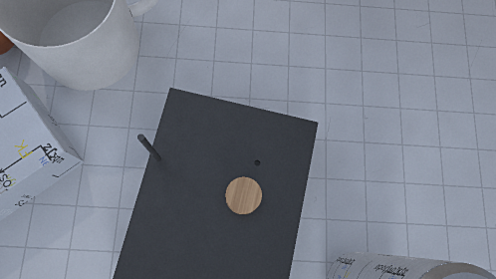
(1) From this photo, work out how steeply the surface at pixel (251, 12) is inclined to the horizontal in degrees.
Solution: approximately 0 degrees
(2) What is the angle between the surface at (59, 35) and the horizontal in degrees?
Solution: approximately 0 degrees
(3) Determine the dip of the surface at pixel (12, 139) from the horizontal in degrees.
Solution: approximately 0 degrees
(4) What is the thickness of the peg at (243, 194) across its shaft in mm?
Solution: approximately 26 mm
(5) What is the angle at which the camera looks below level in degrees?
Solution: approximately 74 degrees
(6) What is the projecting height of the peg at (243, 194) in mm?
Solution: approximately 13 mm
